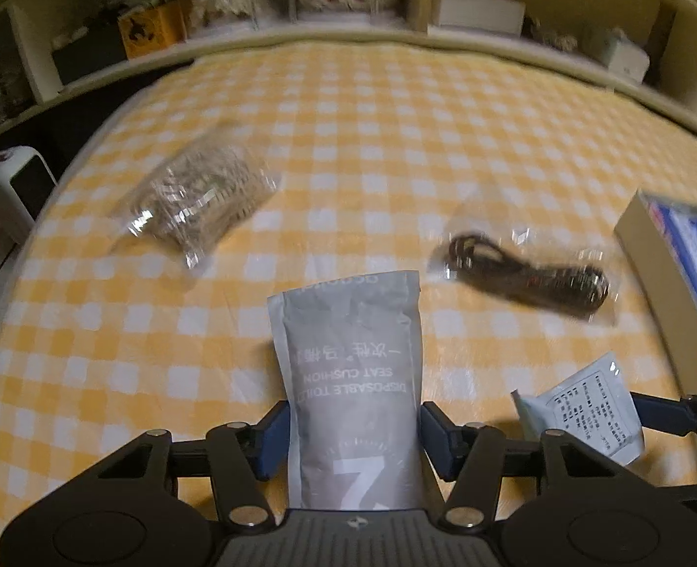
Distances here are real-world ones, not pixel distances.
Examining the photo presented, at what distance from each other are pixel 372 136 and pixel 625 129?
404mm

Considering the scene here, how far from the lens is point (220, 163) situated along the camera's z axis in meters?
0.244

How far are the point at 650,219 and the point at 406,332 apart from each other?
0.824ft

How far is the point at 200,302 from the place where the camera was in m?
0.217

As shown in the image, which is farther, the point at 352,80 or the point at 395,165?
the point at 352,80

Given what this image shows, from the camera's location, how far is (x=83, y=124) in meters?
0.529

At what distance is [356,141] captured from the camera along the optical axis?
0.310 m

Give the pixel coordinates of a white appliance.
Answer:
(10, 187)

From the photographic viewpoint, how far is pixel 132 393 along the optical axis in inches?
7.05

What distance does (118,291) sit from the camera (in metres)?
0.216

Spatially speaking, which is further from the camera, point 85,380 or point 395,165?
point 395,165

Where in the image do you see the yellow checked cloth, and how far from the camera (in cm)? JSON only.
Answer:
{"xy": [382, 128], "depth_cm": 32.5}

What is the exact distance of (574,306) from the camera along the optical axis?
0.736 feet

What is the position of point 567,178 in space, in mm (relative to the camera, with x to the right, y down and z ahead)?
(217, -112, 310)

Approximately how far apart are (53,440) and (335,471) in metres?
0.180

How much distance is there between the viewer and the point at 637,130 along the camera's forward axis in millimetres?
396

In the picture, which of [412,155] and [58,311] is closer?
[58,311]

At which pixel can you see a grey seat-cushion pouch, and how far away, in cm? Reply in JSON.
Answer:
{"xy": [353, 354], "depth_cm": 14.6}

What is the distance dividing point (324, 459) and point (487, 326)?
141 mm

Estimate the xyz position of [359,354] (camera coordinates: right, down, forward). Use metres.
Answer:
(0.004, 0.029, 0.146)
